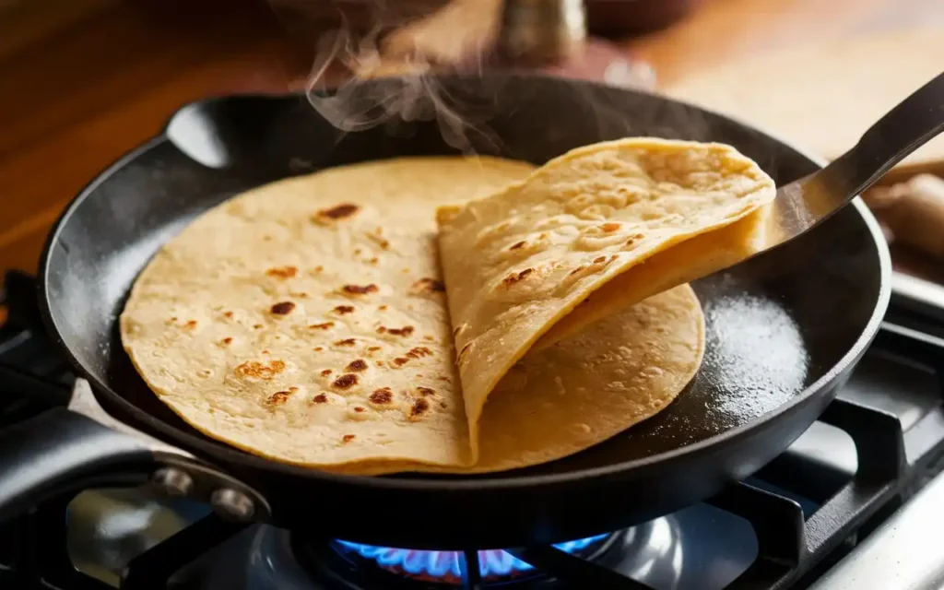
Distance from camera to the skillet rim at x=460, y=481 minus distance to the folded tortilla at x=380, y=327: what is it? -0.128 m
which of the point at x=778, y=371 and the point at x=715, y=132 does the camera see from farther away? the point at x=715, y=132
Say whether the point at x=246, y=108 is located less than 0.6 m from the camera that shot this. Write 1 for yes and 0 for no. 0
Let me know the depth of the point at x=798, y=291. 0.639 m
